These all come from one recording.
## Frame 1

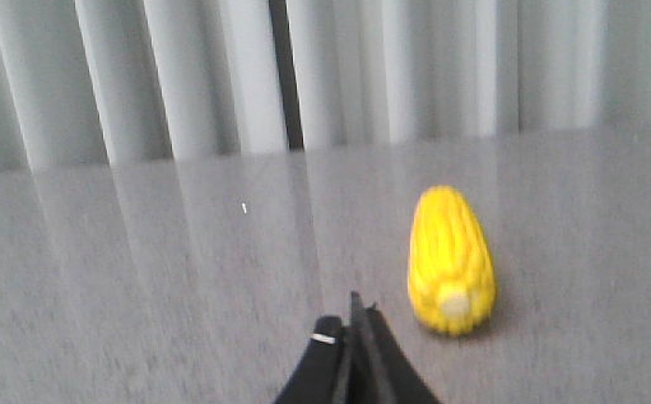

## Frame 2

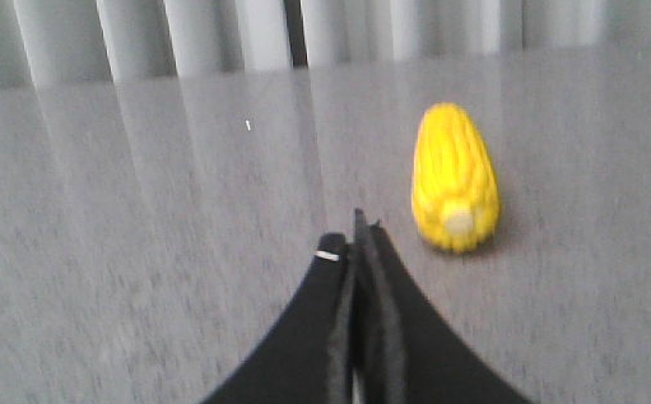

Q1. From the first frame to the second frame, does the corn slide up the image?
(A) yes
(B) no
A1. A

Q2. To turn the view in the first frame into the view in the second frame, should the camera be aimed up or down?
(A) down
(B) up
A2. A

